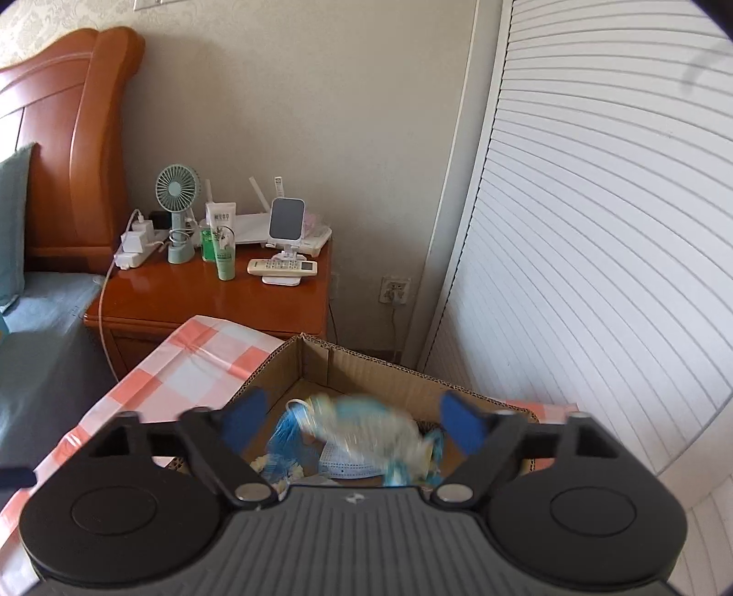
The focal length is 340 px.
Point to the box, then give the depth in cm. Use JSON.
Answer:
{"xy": [366, 366], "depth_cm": 33.0}

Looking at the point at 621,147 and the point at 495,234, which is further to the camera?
the point at 495,234

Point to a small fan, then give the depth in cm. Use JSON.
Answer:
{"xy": [176, 192], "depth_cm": 61.0}

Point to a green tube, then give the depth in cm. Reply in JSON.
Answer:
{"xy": [224, 257], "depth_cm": 61.3}

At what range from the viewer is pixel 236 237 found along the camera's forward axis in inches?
28.56

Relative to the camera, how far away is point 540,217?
50.2 centimetres

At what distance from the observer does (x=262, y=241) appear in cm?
72.7

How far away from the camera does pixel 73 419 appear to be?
0.468 metres

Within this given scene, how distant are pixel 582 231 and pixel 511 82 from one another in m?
0.407

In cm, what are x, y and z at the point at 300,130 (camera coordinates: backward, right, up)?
(-72.3, -13.1, 43.8)

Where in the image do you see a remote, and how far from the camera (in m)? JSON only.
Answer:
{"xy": [282, 267], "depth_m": 0.646}

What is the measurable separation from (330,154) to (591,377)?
0.720 m

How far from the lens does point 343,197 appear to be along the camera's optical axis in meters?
0.834

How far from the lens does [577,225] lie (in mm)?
405

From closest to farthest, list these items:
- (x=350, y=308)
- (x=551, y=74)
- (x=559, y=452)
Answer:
(x=559, y=452) → (x=551, y=74) → (x=350, y=308)

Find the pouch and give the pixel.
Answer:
(366, 427)

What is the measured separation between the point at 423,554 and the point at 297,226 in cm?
63.2

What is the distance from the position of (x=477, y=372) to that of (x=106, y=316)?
0.774m

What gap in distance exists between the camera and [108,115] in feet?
1.630

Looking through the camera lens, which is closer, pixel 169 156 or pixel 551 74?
pixel 551 74

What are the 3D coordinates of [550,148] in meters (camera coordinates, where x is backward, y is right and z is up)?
(-0.454, 0.327, 0.277)

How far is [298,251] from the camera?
2.384 feet
